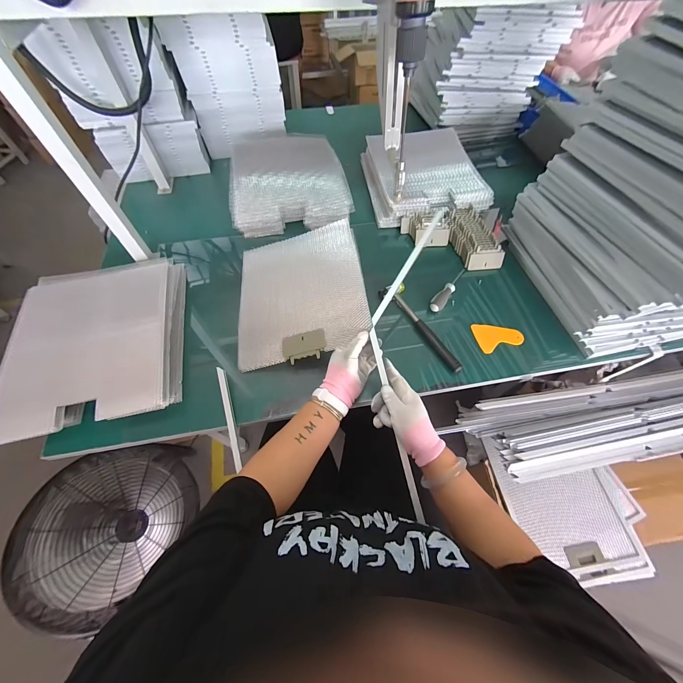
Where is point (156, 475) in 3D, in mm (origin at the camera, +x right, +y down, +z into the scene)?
(-587, 426, 923)

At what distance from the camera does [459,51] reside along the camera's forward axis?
0.823 metres

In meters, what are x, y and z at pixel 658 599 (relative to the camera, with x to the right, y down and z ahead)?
(1.245, 1.011, 1.141)

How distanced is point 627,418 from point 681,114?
0.618m

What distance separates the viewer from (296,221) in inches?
30.77

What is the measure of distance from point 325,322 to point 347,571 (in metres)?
0.392

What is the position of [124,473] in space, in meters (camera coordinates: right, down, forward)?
(-0.641, 0.389, 0.859)

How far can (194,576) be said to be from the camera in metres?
0.239

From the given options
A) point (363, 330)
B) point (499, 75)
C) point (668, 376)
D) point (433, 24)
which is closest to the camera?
point (363, 330)

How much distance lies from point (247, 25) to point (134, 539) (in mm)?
1374

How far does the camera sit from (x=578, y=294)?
1.901 feet

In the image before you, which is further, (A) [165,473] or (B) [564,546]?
(A) [165,473]

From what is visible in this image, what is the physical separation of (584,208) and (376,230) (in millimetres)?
448

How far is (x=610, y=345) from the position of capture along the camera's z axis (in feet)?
1.994

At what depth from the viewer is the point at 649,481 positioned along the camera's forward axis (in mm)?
809

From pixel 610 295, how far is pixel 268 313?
64.5 cm

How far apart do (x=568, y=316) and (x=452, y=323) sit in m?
0.445

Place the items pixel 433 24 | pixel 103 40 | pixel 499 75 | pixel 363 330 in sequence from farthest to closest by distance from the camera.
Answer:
pixel 433 24 > pixel 499 75 > pixel 103 40 > pixel 363 330

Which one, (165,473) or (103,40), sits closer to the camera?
(103,40)

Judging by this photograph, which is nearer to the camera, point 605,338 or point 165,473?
point 605,338

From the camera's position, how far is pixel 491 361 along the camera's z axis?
88.6 centimetres

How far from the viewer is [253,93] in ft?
2.686

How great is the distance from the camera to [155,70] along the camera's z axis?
0.660 m
